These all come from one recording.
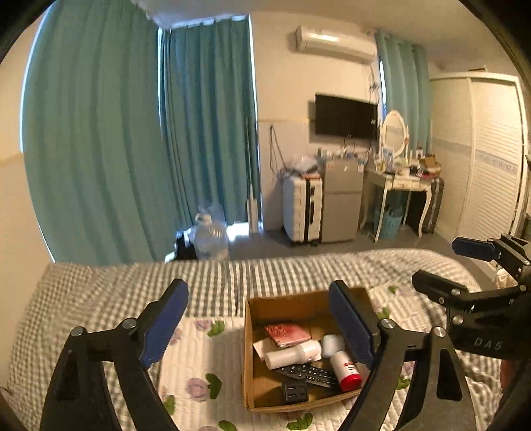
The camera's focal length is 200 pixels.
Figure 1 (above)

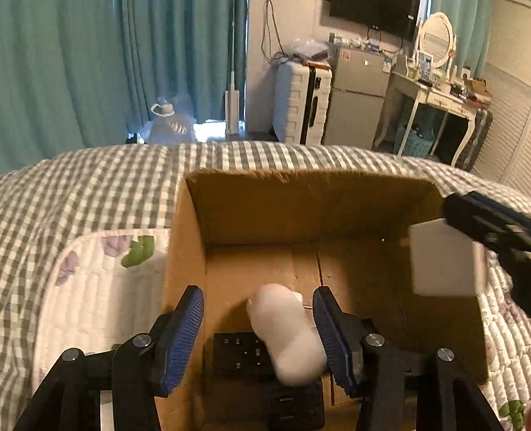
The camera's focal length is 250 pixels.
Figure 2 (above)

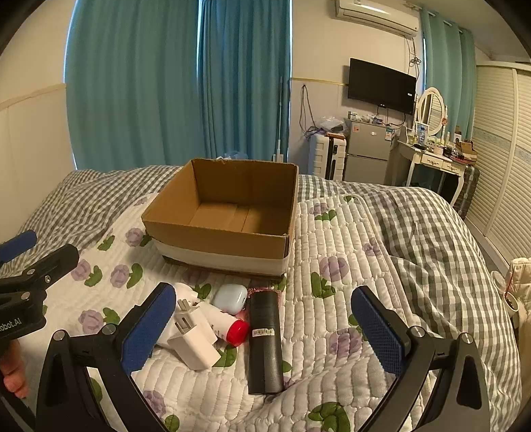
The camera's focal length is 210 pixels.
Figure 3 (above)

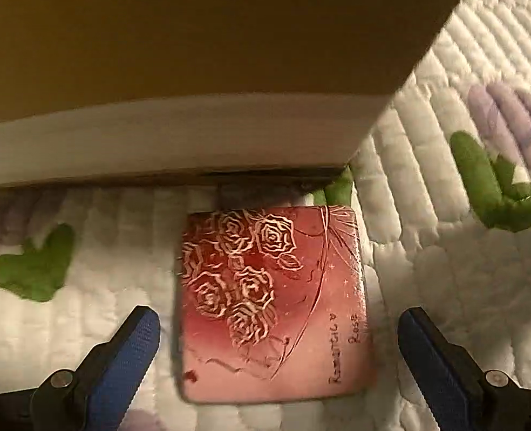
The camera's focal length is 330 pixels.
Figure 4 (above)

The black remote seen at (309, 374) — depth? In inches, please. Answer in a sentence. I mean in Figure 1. The black remote seen at (309, 374) sits 10.9 inches from the camera.
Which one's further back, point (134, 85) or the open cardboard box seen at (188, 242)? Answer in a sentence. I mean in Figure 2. Of point (134, 85) and the open cardboard box seen at (188, 242), the camera is farther from point (134, 85).
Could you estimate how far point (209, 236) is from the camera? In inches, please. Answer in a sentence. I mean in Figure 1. The camera sees point (209, 236) at a depth of 59.7 inches.
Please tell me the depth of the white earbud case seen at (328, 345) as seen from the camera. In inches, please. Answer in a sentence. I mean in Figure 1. The camera depth at the white earbud case seen at (328, 345) is 12.5 inches.
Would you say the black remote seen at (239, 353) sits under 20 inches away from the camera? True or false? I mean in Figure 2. true
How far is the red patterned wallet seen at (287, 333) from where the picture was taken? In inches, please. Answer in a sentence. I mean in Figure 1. Seen from the camera, the red patterned wallet seen at (287, 333) lies at a depth of 12.9 inches.
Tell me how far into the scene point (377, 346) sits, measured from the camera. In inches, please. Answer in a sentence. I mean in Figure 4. The estimated depth of point (377, 346) from the camera is 4.3 inches.
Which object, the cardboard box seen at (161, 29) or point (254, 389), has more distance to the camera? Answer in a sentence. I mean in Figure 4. Out of the cardboard box seen at (161, 29) and point (254, 389), the one further from the camera is point (254, 389).
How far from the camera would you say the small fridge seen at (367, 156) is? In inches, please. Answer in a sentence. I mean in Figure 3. The distance from the camera to the small fridge seen at (367, 156) is 63.1 inches.
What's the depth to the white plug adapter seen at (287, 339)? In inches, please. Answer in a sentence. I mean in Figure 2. Along the camera's viewing axis, the white plug adapter seen at (287, 339) is 6.2 inches out.
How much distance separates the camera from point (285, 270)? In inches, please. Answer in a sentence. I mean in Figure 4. From the lens, point (285, 270) is about 4.6 inches away.
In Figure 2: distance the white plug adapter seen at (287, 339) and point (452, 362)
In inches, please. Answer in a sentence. A straight line from the white plug adapter seen at (287, 339) to point (452, 362) would be 4.6 inches long.
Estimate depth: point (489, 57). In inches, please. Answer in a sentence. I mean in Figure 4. The camera is separated from point (489, 57) by 5.0 inches.
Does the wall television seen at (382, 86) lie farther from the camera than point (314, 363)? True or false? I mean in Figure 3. true
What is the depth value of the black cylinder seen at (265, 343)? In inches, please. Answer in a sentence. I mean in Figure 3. The picture puts the black cylinder seen at (265, 343) at a depth of 8.7 inches.
